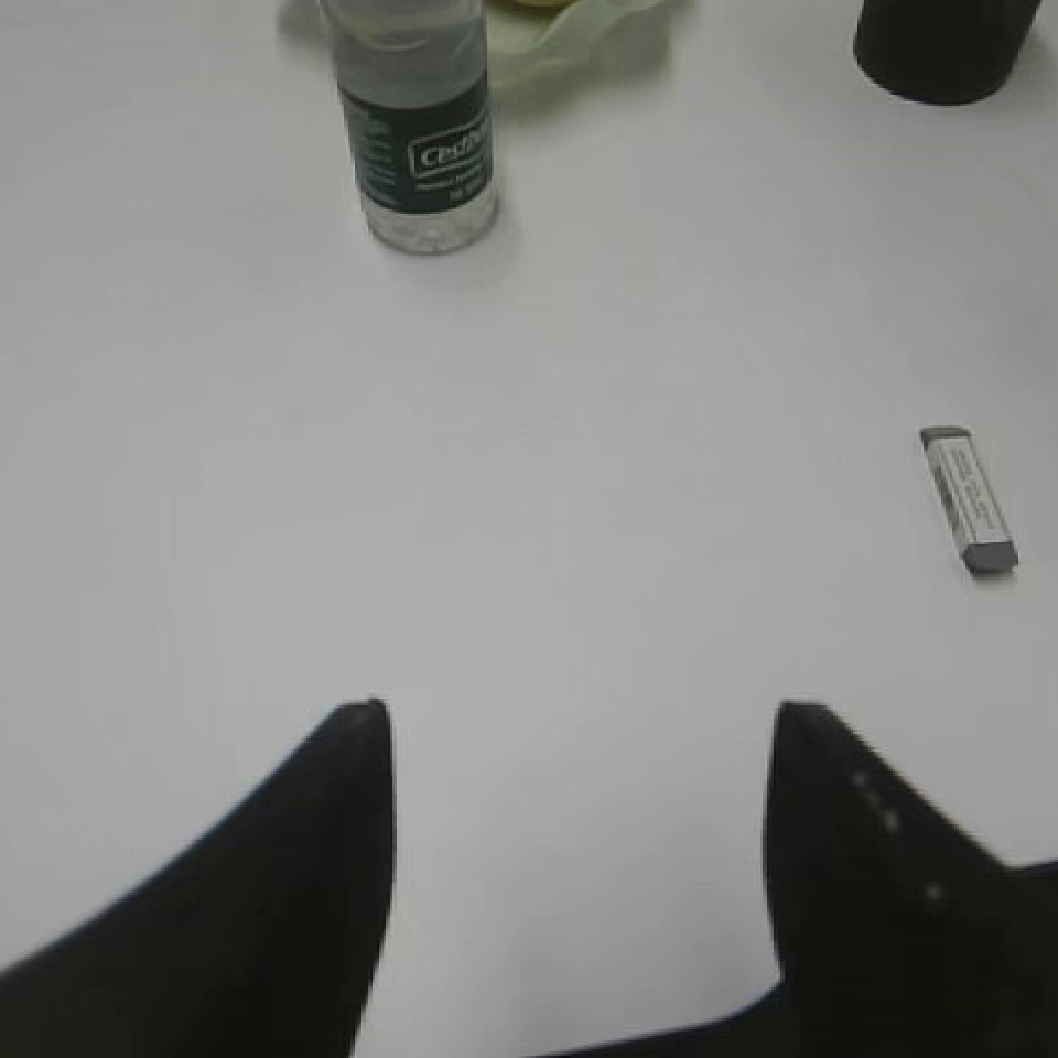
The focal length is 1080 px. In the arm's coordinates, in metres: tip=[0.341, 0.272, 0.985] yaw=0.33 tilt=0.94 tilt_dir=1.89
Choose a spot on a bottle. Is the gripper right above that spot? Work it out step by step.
Bottle: at (417, 122)
Going straight down, the gripper lands at: (543, 1044)
Offset right in the picture: about -0.053 m
Offset up in the picture: about 0.301 m
Picture right, in the arm's axes = (cos(yaw), sin(yaw)) = (cos(0.33), sin(0.33)) = (0.946, 0.324)
Picture up, in the arm's axes = (-sin(yaw), cos(yaw)) = (-0.324, 0.946)
Move = offset right * picture right + offset up * picture up = -0.053 * (0.946, 0.324) + 0.301 * (-0.324, 0.946) = (-0.148, 0.268) m
New position = tip + move = (0.341, 0.272) + (-0.148, 0.268) = (0.193, 0.540) m
Length of the move = sqrt((-0.148)^2 + 0.268^2) = 0.306 m
Lined up (within 0.02 m)? 0.306 >= 0.02, so no
